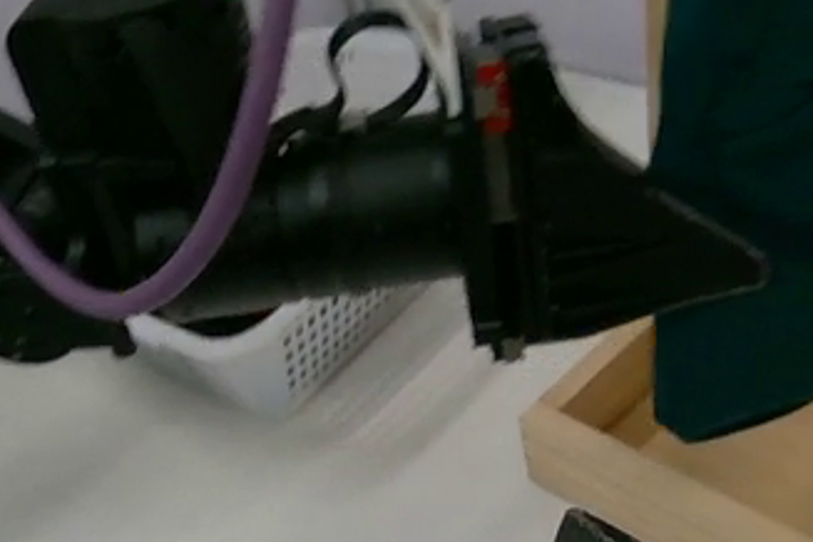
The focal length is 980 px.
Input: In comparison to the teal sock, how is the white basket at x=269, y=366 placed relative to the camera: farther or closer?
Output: Farther.
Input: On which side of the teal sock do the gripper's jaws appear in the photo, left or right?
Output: Left.
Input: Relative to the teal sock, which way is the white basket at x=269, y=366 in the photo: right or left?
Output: Left.
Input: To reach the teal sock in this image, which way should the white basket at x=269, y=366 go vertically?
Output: Up.
